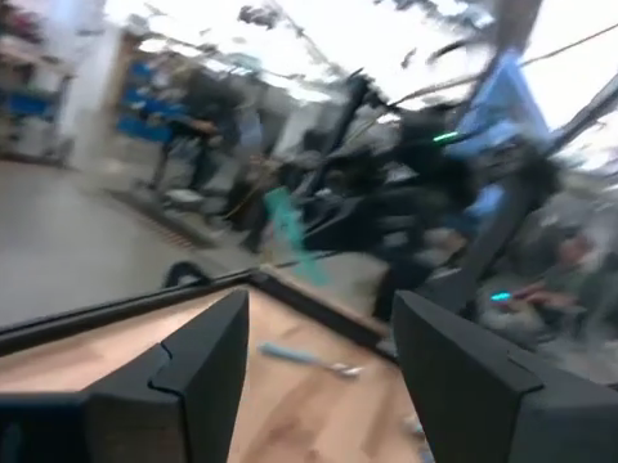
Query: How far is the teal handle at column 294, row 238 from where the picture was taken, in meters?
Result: Looks like 0.416 m.
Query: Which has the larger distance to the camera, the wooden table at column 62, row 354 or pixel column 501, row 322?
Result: I think pixel column 501, row 322.
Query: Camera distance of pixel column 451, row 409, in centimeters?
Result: Roughly 7.8 cm.
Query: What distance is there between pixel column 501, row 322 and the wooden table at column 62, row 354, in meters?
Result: Roughly 1.009 m in a straight line.
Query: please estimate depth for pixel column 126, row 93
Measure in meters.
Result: Estimated at 4.947 m.
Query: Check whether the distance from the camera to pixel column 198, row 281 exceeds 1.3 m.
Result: No.
